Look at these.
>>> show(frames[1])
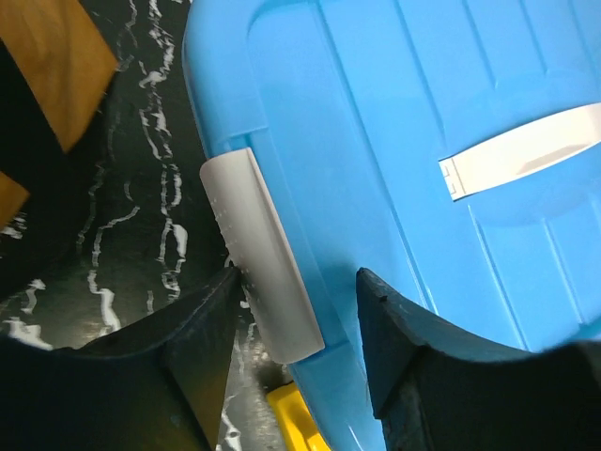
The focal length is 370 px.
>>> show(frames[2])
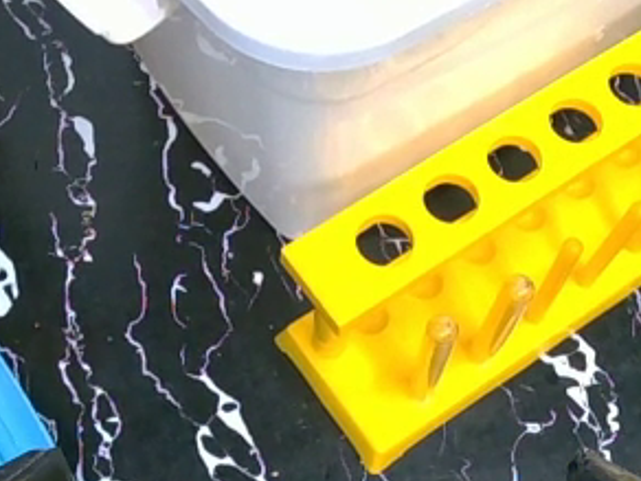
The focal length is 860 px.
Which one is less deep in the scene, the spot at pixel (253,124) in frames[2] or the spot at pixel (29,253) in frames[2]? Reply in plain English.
Of the spot at pixel (253,124) in frames[2] and the spot at pixel (29,253) in frames[2], nearest the camera position is the spot at pixel (253,124) in frames[2].

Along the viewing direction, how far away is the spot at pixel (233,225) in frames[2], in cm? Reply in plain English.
The spot at pixel (233,225) in frames[2] has a depth from the camera of 42.9 centimeters.

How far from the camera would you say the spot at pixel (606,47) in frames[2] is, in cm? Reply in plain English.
Looking through the camera, the spot at pixel (606,47) in frames[2] is about 41.3 centimeters away.

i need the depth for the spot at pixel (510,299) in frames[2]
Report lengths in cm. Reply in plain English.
Seen from the camera, the spot at pixel (510,299) in frames[2] lies at a depth of 32.3 centimeters.

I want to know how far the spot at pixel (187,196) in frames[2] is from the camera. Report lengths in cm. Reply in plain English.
The range from the camera to the spot at pixel (187,196) in frames[2] is 43.6 centimeters.

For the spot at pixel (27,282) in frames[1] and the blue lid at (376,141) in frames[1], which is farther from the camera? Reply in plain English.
Between the spot at pixel (27,282) in frames[1] and the blue lid at (376,141) in frames[1], the one lying at greater depth is the spot at pixel (27,282) in frames[1].

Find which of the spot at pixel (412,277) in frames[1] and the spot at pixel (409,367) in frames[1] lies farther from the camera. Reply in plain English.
Of the spot at pixel (412,277) in frames[1] and the spot at pixel (409,367) in frames[1], the more remote from the camera is the spot at pixel (412,277) in frames[1].

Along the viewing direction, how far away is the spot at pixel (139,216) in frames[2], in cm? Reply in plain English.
The distance between the lens and the spot at pixel (139,216) in frames[2] is 43.1 centimeters.

